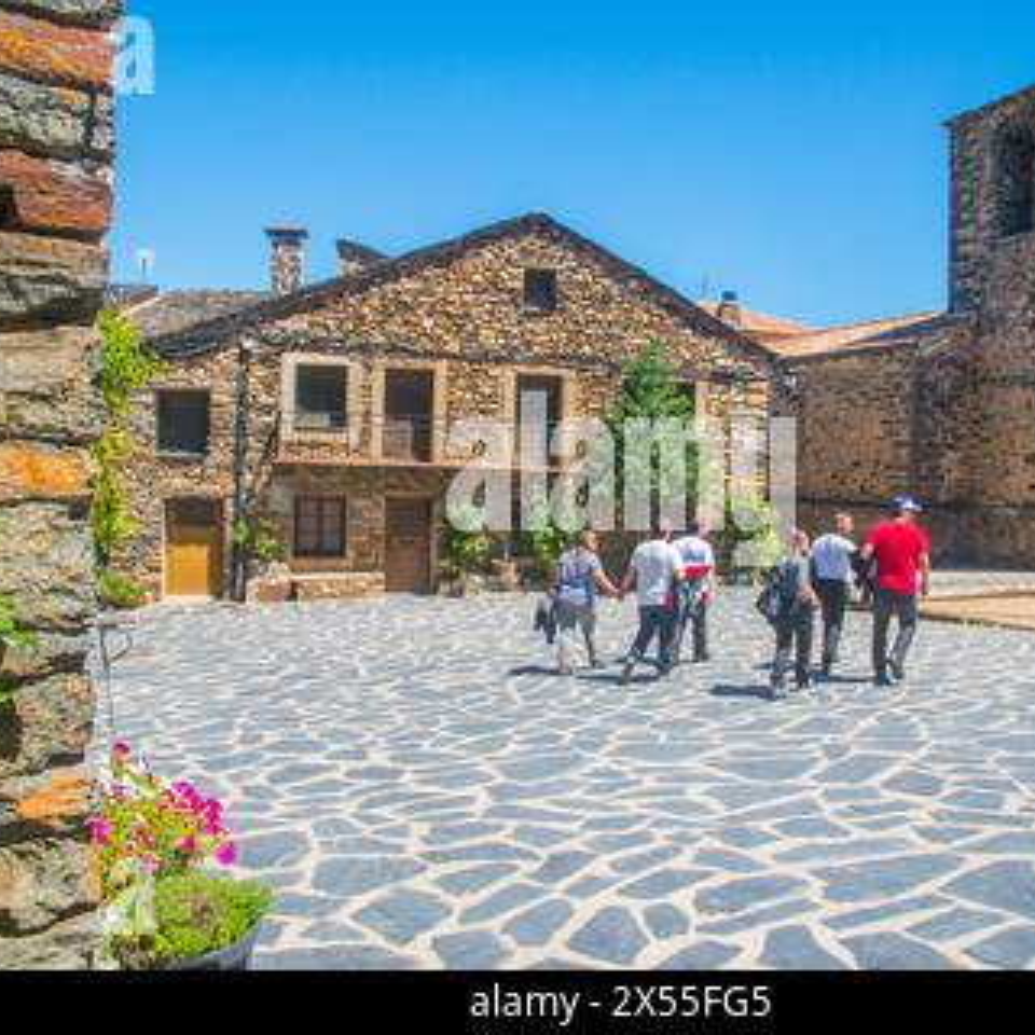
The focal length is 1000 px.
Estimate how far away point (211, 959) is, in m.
3.70
